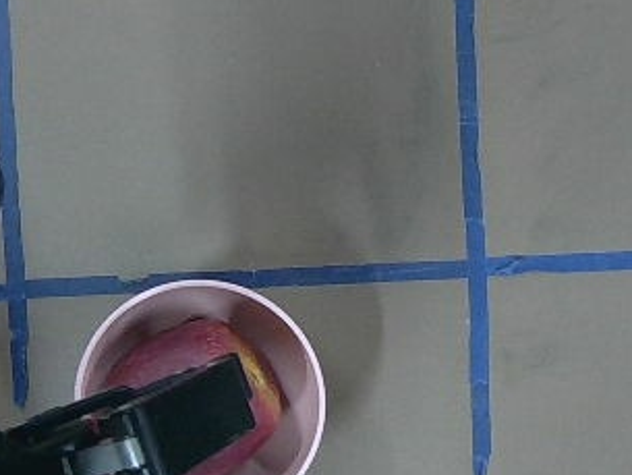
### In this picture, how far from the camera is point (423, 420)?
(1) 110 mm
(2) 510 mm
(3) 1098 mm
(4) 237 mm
(2)

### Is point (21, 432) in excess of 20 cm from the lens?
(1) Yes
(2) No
(1)

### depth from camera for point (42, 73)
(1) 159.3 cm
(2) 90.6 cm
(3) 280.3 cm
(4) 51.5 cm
(4)

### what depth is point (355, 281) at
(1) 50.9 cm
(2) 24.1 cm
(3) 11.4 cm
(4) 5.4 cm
(1)

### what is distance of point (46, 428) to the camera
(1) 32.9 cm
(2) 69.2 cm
(1)

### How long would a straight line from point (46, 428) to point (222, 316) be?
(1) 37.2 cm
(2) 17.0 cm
(2)

